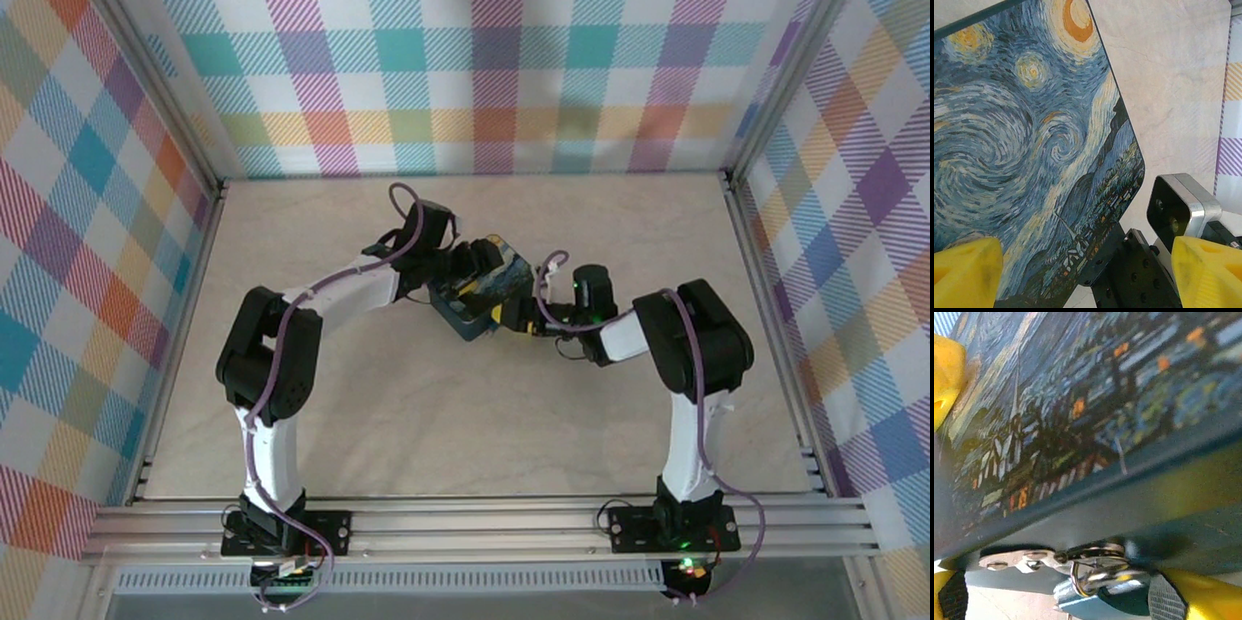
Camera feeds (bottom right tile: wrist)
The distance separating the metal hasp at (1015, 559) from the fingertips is 2.2 centimetres.
